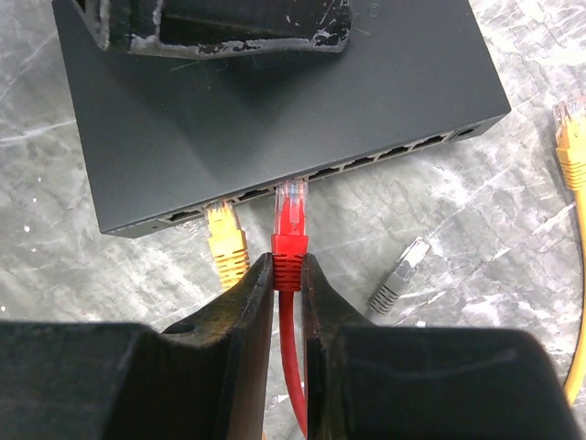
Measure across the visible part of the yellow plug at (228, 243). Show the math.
Physical span ≈ 1.5 cm
Edges: (210, 249), (245, 238)
Span in pixels = sqrt((245 - 210)^2 + (249 - 238)^2) = 37 px
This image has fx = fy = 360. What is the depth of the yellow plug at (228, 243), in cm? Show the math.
Depth = focal length * physical span / span in pixels = 360 * 1.5 / 37 = 14.6 cm
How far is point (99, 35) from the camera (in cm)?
7.2
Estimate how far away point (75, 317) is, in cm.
18.6
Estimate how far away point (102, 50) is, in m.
0.15
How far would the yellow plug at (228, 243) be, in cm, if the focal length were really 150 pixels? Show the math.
Depth = focal length * physical span / span in pixels = 150 * 1.5 / 37 = 6.1 cm
